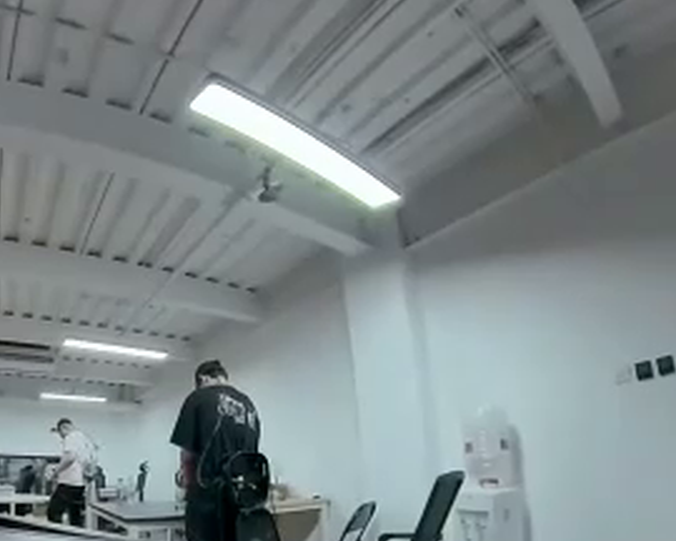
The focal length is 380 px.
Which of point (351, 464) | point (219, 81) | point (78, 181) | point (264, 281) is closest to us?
point (219, 81)

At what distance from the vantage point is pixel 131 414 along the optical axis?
3.78 meters

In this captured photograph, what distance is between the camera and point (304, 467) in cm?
298.0

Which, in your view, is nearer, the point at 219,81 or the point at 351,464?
the point at 219,81

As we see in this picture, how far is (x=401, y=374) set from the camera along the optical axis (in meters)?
2.48

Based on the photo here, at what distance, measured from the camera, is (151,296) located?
3.11 m

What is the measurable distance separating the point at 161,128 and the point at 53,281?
163.5cm

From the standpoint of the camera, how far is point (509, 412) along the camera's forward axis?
2.16 meters

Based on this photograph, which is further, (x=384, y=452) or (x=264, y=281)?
(x=264, y=281)

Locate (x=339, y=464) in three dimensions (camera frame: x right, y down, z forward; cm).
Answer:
(8.2, 147.6, 278.5)

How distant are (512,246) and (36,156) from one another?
2.88 metres

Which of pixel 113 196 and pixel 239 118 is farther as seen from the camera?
pixel 113 196

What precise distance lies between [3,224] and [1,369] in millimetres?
1945

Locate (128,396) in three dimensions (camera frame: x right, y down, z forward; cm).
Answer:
(-239.2, 138.3, 380.6)

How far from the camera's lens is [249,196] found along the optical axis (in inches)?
80.43

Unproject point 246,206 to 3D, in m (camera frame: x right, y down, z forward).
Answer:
(-0.511, -0.386, 2.281)

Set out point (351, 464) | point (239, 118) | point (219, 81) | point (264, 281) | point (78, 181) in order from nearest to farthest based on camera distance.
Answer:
point (219, 81)
point (239, 118)
point (78, 181)
point (351, 464)
point (264, 281)

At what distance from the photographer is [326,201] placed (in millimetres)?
2736

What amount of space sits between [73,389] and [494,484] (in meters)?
4.13

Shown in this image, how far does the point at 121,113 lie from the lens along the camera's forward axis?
1.83m

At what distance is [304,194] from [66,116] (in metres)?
1.45

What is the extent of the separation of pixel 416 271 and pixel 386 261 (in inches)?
8.58

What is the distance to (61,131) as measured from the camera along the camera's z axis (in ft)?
5.05
